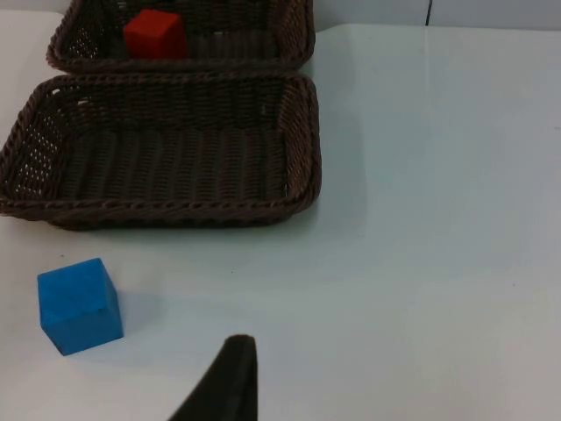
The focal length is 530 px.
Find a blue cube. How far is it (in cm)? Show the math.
Position in the image: (80, 303)
Edge pixels: (66, 267), (89, 347)
Size in pixels = sqrt((89 - 66)^2 + (347 - 267)^2) = 83 px
Actual size: about 6.7 cm
Depth = focal length * actual size / size in pixels = 530 * 6.7 / 83 = 42.8 cm
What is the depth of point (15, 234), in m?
0.52
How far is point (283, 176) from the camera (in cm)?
53.8
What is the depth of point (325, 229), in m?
0.51
